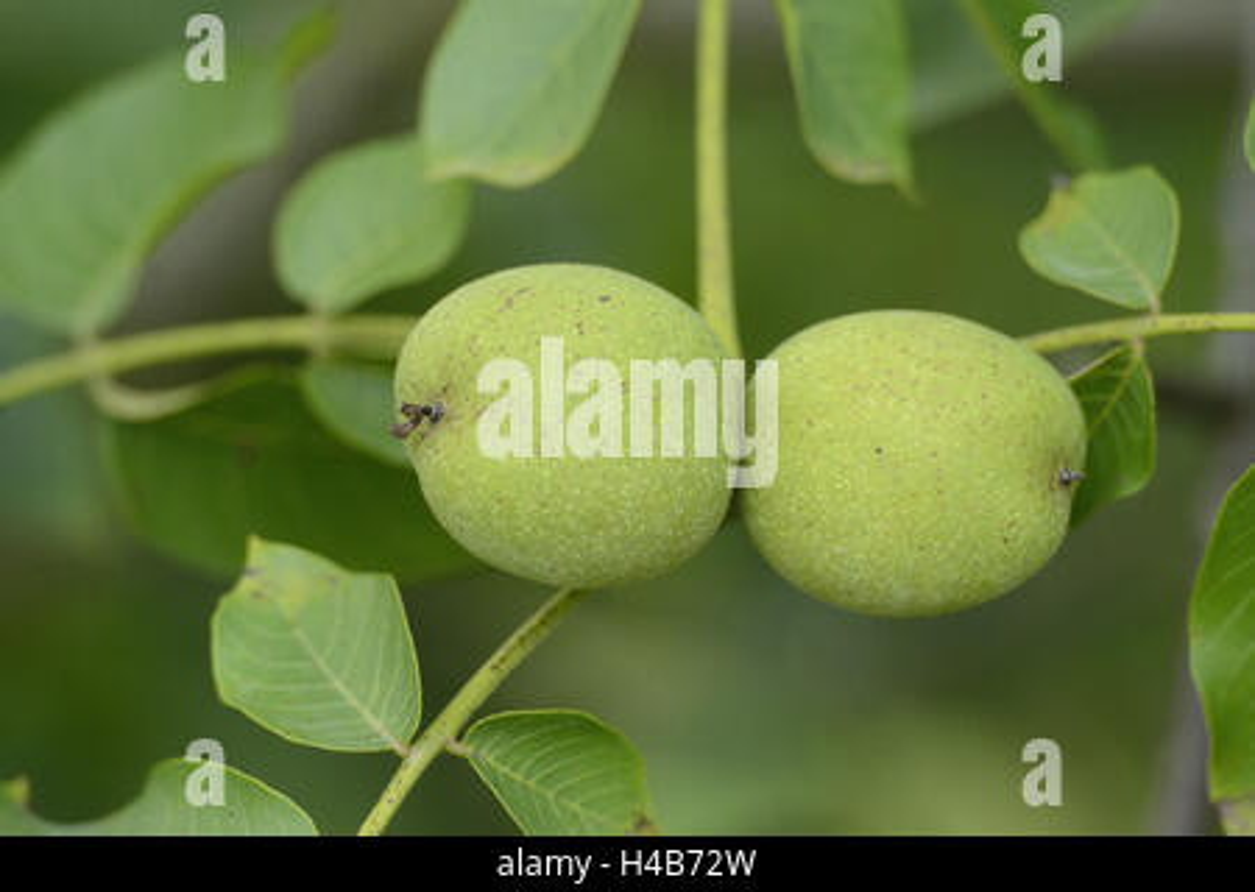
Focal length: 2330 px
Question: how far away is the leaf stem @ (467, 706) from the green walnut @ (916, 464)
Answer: About 6.7 centimetres.

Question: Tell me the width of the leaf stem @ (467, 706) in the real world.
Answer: About 0.3 centimetres.

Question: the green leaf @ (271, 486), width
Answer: About 3.4 centimetres.

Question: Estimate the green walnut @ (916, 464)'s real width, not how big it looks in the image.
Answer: About 4.0 centimetres.

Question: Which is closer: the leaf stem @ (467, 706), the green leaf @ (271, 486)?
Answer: The leaf stem.

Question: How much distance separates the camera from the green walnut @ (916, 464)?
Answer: About 30.1 centimetres.

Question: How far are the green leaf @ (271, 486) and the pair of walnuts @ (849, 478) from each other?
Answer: About 12.6 centimetres.

